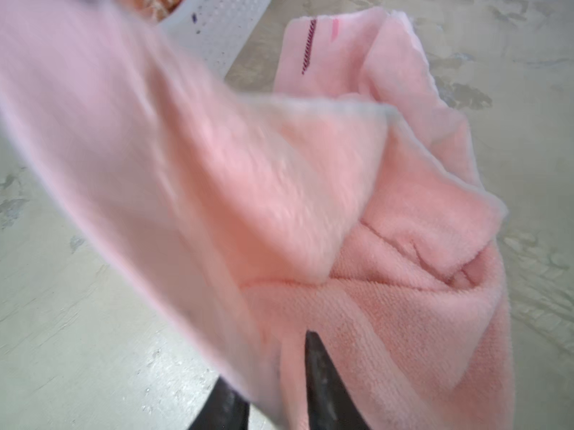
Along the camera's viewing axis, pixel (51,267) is 23.8 centimetres out.
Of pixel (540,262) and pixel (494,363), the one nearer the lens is pixel (494,363).
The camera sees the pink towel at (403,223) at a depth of 16.5 centimetres.
